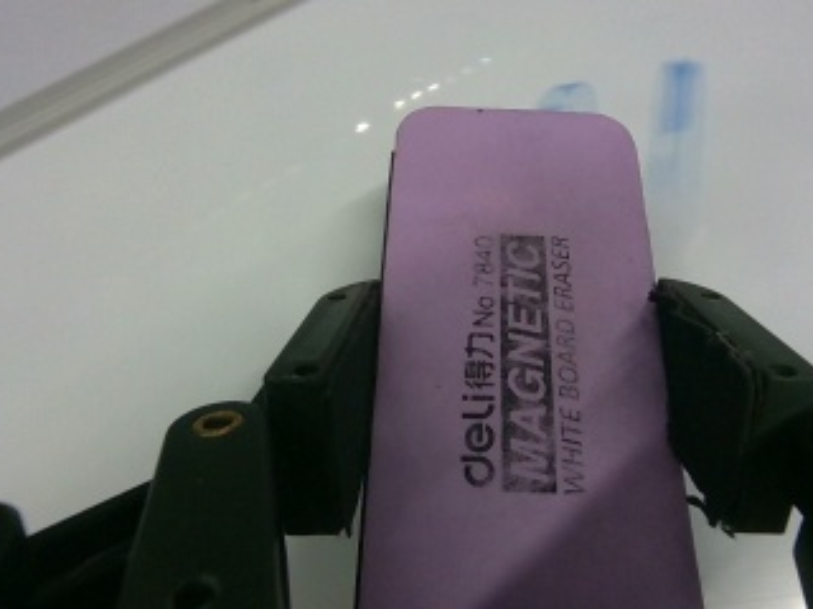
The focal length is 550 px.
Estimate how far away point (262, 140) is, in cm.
15.6
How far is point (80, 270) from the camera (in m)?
0.142
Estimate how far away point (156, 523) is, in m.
0.051
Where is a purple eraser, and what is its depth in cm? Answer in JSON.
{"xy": [527, 513], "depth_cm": 7.6}
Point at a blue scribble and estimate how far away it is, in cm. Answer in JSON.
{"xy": [567, 97], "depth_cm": 15.7}
